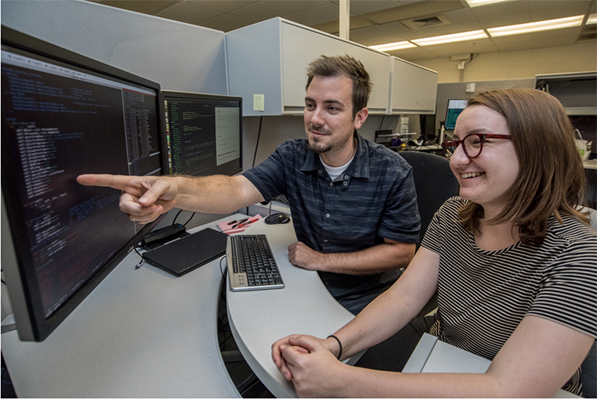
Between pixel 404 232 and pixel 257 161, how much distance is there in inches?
37.3

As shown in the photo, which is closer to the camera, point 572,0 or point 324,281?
point 324,281

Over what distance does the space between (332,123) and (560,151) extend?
2.26 feet

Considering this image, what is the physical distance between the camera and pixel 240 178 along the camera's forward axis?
1.11 metres

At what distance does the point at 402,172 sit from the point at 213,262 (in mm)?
732

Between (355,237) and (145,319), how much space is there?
27.6 inches

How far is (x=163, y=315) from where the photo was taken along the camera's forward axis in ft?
2.46

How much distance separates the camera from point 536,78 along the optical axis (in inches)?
117

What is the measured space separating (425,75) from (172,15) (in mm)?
3710

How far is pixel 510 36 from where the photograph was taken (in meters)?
5.54

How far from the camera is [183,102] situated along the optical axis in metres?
1.03

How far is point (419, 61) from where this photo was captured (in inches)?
318

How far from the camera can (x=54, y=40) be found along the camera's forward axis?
0.87 m

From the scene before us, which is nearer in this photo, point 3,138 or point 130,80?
point 3,138

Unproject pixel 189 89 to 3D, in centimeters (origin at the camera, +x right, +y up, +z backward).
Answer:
(-47, 47, -132)

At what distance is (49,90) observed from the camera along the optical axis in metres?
0.44

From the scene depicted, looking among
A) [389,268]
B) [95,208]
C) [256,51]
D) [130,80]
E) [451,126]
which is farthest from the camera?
[451,126]

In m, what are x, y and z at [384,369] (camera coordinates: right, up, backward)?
(0.22, -0.44, -0.79)

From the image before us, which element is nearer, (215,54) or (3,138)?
(3,138)

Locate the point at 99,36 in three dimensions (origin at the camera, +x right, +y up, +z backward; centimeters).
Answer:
(-62, 51, -96)

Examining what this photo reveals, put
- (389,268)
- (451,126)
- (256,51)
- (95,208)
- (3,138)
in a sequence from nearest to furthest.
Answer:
(3,138), (95,208), (389,268), (256,51), (451,126)

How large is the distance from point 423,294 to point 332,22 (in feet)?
16.7

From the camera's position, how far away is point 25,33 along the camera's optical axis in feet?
1.30
